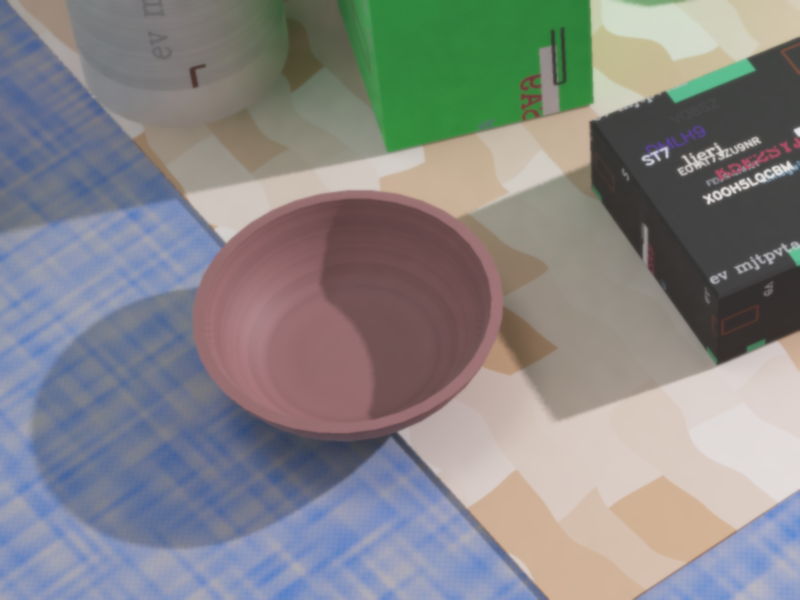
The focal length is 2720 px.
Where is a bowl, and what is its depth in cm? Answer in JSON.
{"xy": [348, 314], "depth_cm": 71.4}
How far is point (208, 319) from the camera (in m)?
0.695
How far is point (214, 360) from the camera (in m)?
0.683
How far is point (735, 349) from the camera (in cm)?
69.7
